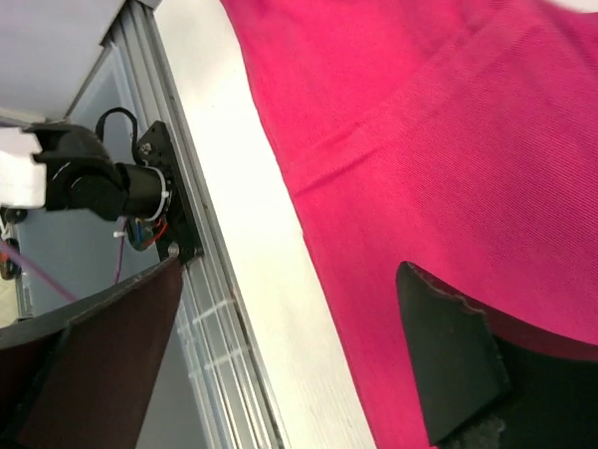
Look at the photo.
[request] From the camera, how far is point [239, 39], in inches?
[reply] 16.4 inches
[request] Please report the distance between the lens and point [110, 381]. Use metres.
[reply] 0.095 metres
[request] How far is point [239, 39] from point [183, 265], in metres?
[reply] 0.260 metres
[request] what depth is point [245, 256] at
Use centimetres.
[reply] 39.7 centimetres
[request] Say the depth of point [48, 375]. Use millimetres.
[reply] 72 millimetres
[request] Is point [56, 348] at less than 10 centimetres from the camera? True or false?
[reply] True
